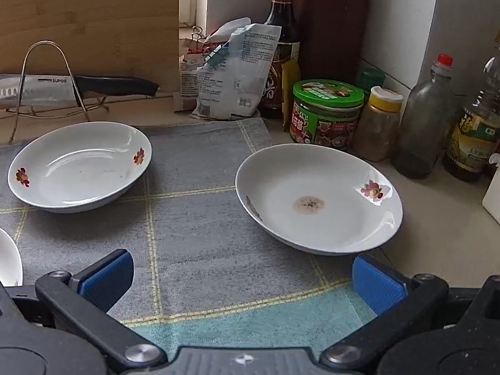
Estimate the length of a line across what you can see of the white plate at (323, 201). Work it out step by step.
Actual size ≈ 18.1 cm
Edges: (235, 179), (401, 220)
Size in pixels = √((401 − 235)² + (220 − 179)²) = 171 px
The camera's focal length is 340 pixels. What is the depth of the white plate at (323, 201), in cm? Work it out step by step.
Distance from the camera = focal length × actual size ÷ size in pixels = 340 × 18.1 ÷ 171 = 36.0 cm
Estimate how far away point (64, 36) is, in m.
0.425
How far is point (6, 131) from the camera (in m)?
0.476
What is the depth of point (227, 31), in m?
0.527
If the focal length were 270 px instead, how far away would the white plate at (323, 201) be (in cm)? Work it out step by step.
Distance from the camera = focal length × actual size ÷ size in pixels = 270 × 18.1 ÷ 171 = 28.6 cm
